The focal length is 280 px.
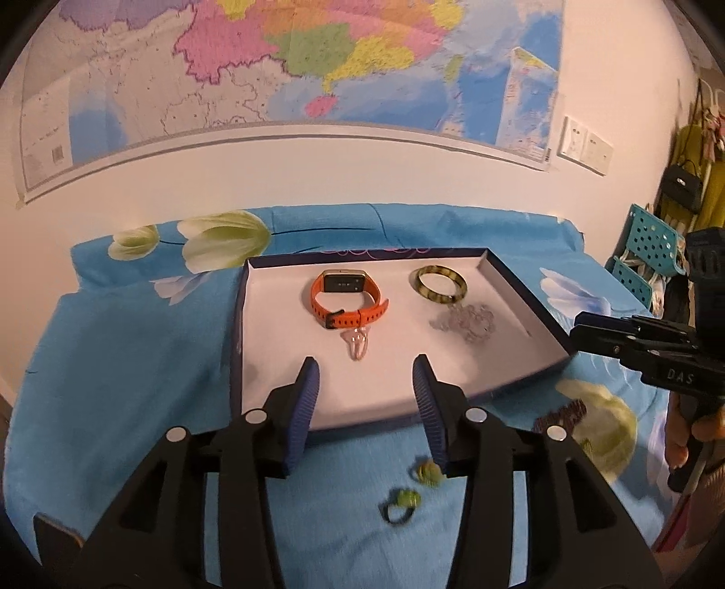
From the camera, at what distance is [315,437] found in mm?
150

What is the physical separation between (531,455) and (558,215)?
63.3 cm

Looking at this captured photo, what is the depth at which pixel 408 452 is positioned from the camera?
16.4 centimetres

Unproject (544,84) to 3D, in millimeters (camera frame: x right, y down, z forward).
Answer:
(312, -360, 303)

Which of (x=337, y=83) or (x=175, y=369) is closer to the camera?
(x=175, y=369)

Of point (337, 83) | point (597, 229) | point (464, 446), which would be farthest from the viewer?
point (597, 229)

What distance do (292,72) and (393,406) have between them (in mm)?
352

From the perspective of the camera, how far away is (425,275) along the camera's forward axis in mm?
326

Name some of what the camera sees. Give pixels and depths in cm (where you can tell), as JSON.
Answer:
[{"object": "orange smartwatch", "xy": [347, 299], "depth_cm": 27.5}, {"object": "green-and-black bangle", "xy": [442, 282]}, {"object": "shallow box lid", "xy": [408, 347], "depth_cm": 23.7}, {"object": "pale pink clip", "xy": [358, 342], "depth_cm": 23.2}, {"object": "clear bead bracelet", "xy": [467, 322]}]

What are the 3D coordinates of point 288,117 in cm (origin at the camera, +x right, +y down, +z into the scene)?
(-8.9, -20.5, 27.2)

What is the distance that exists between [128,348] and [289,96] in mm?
316

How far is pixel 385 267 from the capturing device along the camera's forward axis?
0.313m

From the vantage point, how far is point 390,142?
1.078ft

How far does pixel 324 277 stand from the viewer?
0.878 feet

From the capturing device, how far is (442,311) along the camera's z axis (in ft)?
0.913

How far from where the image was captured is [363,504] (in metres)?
0.133

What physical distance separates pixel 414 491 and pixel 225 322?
0.205 m
